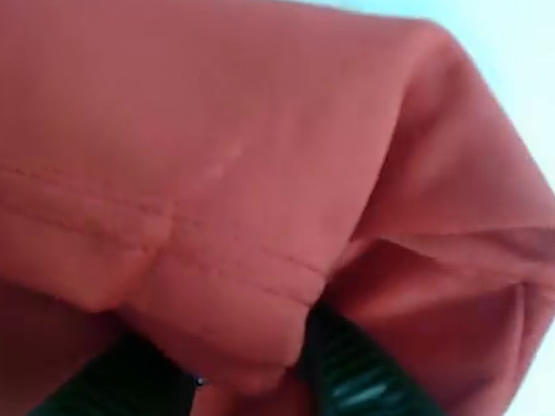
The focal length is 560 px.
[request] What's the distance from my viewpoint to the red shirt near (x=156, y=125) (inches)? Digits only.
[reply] 3.6
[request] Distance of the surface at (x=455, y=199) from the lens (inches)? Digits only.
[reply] 4.0
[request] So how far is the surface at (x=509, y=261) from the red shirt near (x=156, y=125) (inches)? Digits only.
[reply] 2.9
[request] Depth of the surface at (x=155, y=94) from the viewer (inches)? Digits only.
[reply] 3.6
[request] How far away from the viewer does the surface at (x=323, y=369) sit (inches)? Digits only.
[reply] 4.0
